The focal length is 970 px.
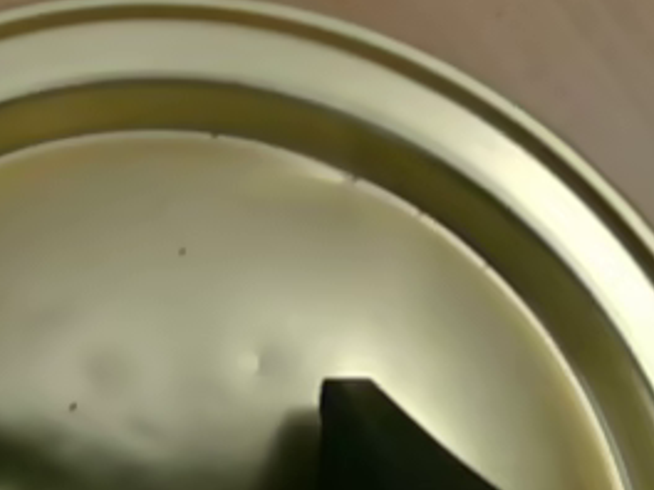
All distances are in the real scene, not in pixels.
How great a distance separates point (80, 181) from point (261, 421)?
1.58 inches

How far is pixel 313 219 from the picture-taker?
124 millimetres

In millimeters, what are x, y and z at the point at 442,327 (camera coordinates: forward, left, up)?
(126, -14, -10)

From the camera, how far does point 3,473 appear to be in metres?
0.126

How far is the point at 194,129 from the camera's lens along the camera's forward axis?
122 mm

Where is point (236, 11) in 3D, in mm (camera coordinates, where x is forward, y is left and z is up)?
(115, 11, 28)

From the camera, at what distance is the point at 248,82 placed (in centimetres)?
11.5

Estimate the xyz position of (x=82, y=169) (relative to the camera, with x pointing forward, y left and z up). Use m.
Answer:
(0.120, 0.031, 0.010)

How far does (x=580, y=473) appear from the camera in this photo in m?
0.125

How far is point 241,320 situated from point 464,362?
29 millimetres

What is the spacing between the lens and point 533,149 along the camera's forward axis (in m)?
0.120

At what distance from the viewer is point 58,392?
127 mm

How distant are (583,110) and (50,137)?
0.120 meters

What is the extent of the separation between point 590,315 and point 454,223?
0.064 ft

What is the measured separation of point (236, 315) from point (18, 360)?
0.030 meters

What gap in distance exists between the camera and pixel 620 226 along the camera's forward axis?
120 millimetres

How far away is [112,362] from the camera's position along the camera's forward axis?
128mm

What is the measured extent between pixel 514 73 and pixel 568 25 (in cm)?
1.6
